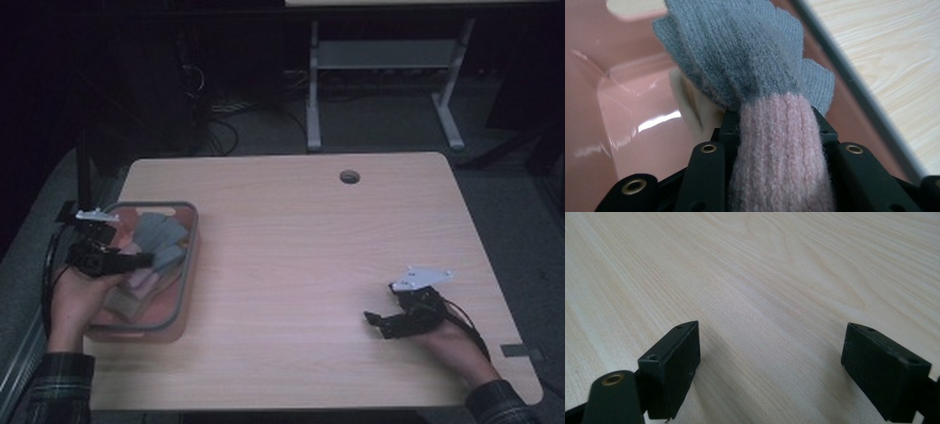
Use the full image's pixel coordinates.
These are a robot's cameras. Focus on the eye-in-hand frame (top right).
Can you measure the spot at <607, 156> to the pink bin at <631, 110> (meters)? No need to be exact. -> about 0.05 meters
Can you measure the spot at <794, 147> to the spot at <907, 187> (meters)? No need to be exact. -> about 0.04 meters
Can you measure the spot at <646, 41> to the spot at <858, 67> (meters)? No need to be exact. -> about 0.26 meters
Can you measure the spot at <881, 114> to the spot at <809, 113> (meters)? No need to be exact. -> about 0.20 meters
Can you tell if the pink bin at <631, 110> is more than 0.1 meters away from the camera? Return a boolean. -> true
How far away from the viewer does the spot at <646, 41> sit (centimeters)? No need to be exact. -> about 19 centimeters
